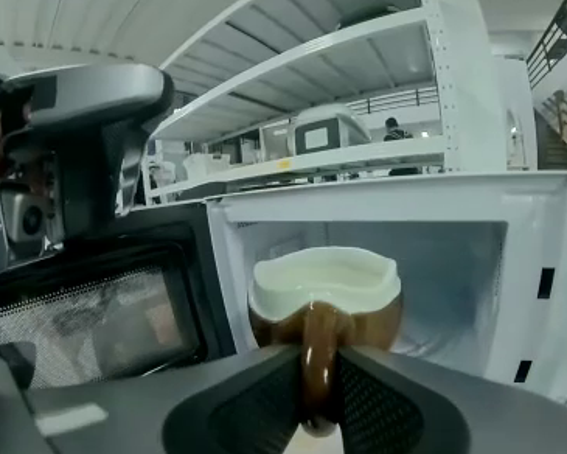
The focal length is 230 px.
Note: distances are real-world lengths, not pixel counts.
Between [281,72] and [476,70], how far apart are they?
0.86 m

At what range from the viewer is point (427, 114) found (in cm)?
396.6

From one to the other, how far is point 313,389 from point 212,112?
153.8cm

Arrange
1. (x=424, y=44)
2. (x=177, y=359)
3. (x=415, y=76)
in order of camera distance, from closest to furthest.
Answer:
(x=177, y=359)
(x=424, y=44)
(x=415, y=76)

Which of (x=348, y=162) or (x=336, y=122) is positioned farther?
(x=336, y=122)

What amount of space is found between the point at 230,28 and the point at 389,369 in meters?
1.56

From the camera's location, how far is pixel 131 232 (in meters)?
0.22

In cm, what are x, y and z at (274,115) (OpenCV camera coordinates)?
(-8.0, -76.6, 155.0)

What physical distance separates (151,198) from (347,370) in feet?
6.50

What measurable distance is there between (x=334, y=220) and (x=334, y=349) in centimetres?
11.6

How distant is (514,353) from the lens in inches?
4.45

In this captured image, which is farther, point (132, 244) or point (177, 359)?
point (177, 359)

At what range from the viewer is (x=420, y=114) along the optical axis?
4068 millimetres

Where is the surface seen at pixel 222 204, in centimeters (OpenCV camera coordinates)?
(-7.2, -2.7, 27.9)

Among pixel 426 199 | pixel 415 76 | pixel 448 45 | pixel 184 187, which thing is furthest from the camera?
pixel 184 187

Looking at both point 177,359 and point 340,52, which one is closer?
point 177,359

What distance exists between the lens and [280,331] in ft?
0.35

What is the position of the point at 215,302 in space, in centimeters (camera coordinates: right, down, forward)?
(-8.9, 9.5, 29.4)

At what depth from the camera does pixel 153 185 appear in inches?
183.09

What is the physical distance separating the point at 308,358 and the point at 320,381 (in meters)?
0.01

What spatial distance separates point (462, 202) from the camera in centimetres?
12.5

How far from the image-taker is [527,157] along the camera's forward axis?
178.6 centimetres

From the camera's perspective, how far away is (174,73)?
149.4 cm
